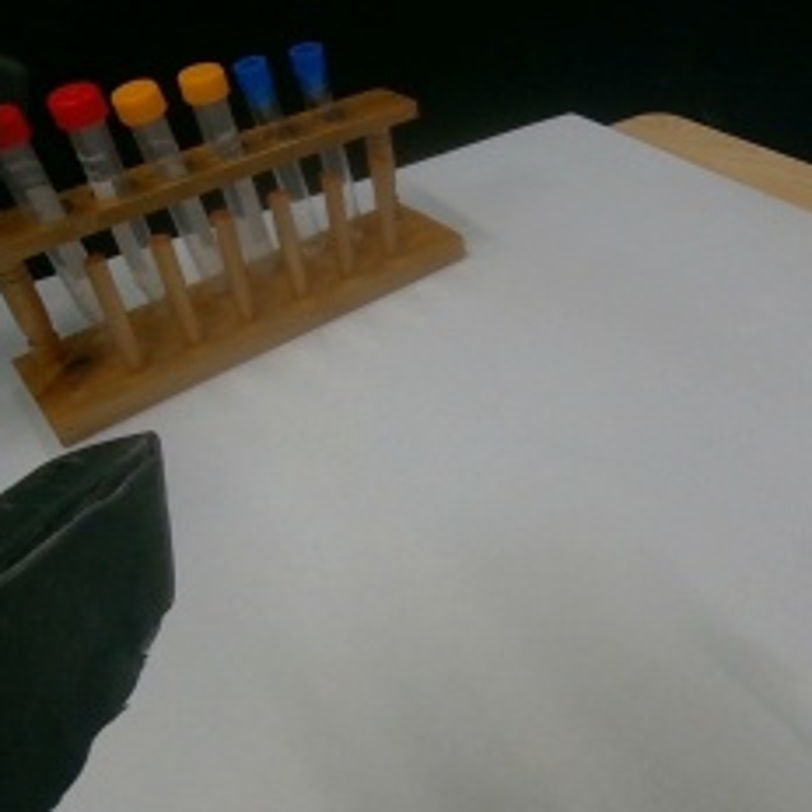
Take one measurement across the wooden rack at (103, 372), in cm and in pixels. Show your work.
Physical size: about 21.6 cm
Edge pixels: (21, 332), (394, 154)
Size in the image = sqrt((394 - 21)^2 + (332 - 154)^2) = 413 px
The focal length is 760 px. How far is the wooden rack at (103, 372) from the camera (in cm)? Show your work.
Depth = focal length * physical size / size in the image = 760 * 21.6 / 413 = 39.7 cm
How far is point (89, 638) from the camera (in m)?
0.070
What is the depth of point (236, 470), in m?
0.329
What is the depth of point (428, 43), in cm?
115.3
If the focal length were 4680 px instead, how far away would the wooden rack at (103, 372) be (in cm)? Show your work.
Depth = focal length * physical size / size in the image = 4680 * 21.6 / 413 = 244.8 cm
